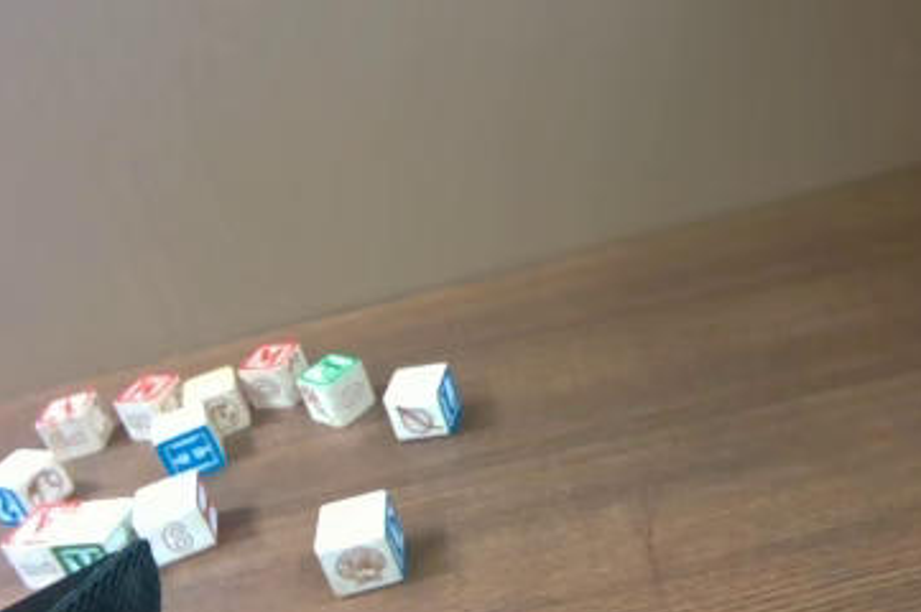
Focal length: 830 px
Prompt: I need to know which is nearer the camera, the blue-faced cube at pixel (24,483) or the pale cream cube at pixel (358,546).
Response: The pale cream cube.

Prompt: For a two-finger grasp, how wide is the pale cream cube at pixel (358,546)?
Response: Approx. 0.036 m.

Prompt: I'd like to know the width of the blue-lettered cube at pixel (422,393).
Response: Approx. 0.038 m.

